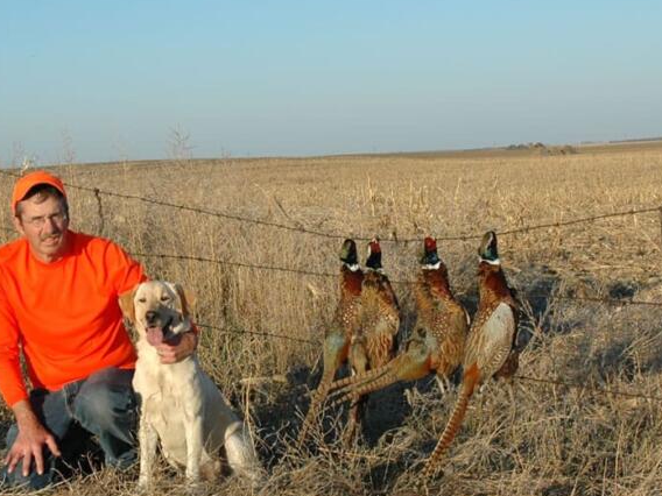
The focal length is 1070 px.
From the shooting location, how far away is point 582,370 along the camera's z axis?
6.10 meters

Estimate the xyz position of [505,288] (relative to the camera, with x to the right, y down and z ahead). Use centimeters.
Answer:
(77, 18, 481)

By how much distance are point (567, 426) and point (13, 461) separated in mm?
2610

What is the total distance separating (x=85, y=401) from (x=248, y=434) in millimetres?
780

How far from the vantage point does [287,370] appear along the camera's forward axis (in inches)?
269

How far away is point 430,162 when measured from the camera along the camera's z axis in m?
54.1

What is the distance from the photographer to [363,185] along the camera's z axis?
63.9 ft

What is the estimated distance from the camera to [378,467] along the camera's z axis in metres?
4.95

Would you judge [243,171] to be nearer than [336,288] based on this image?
No

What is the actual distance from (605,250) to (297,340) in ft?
17.4

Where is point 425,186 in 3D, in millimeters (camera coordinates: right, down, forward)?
(1501, -968, 17220)

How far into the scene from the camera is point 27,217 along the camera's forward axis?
475 centimetres

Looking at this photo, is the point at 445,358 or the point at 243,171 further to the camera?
the point at 243,171

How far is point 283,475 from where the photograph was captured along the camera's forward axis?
434cm

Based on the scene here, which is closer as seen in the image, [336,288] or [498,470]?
[498,470]

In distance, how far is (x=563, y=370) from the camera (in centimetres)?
604

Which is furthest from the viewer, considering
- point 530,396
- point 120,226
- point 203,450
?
point 120,226

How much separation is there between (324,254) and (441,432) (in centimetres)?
342

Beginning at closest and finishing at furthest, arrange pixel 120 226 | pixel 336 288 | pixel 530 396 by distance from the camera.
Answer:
pixel 530 396
pixel 336 288
pixel 120 226

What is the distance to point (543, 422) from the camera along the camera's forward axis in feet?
16.3

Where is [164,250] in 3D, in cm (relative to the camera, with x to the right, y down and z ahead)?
(-140, 3, 898)

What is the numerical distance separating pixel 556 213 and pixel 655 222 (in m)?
2.54

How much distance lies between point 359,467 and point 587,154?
54675 mm
